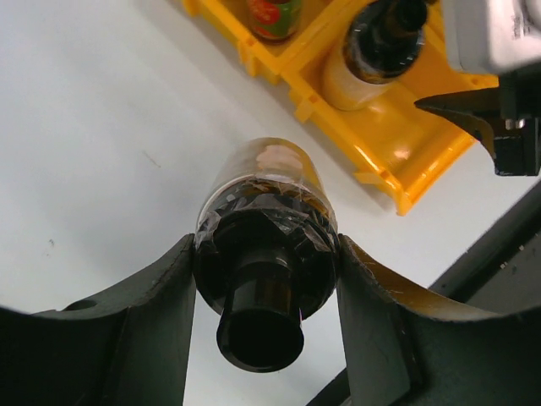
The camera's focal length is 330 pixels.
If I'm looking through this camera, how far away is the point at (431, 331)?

0.060 meters.

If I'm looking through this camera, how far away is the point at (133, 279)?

0.095 meters.

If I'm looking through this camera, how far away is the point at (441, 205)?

0.366 meters.

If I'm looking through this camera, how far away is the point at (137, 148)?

0.352 meters.

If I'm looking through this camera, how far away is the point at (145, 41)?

0.349 meters.

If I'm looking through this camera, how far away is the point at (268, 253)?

0.113 meters.

